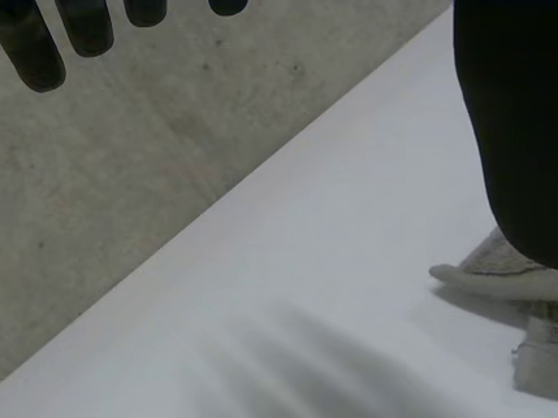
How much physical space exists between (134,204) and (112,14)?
240 millimetres

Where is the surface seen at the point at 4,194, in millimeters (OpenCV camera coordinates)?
(-325, -18, 579)

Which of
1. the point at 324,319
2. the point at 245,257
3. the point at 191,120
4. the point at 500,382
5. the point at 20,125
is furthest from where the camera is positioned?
the point at 191,120

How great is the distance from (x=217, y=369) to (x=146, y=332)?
5.58 inches

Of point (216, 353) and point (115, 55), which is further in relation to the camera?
point (115, 55)

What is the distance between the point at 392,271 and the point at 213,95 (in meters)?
0.441

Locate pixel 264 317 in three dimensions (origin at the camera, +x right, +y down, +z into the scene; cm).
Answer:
(-1.1, 7.6, 36.1)

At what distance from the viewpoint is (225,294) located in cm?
42.6

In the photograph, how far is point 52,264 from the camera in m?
0.611

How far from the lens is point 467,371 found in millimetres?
230

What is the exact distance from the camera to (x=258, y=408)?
0.934 feet

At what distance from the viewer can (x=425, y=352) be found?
0.252 m

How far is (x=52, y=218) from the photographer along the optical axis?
60.6cm

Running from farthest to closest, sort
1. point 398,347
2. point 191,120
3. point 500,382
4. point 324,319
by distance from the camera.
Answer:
point 191,120, point 324,319, point 398,347, point 500,382

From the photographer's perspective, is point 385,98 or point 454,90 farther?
point 385,98

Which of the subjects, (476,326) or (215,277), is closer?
(476,326)

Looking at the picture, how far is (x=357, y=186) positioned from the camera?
0.454m

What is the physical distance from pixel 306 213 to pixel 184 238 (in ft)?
0.751

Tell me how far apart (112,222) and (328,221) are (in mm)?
329

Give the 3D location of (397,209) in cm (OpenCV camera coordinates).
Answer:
(8.5, 0.0, 37.9)

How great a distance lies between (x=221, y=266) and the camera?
485 millimetres

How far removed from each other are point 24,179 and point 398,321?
0.489m

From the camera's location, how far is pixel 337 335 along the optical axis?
0.978ft
